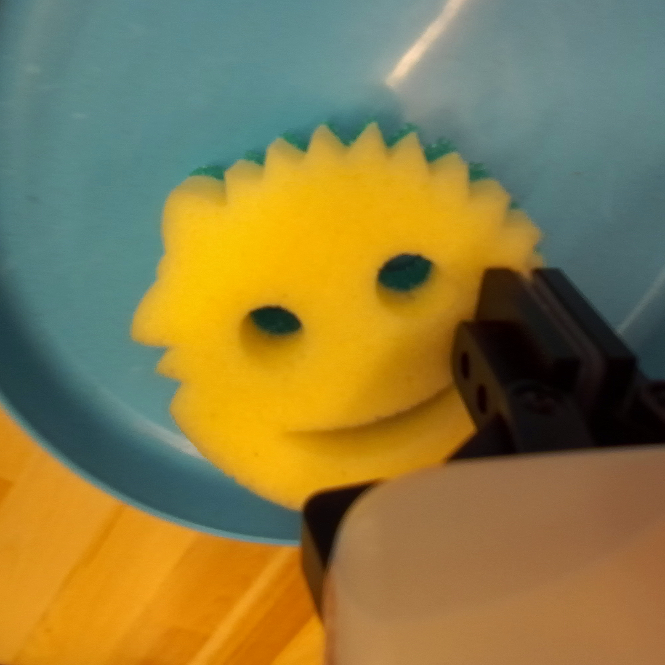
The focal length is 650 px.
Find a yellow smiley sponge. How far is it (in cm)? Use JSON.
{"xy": [334, 245], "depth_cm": 15.0}
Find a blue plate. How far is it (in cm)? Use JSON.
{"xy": [646, 111], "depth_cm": 19.3}
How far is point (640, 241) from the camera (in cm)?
21.4
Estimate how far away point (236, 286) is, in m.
0.15
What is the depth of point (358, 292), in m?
0.15
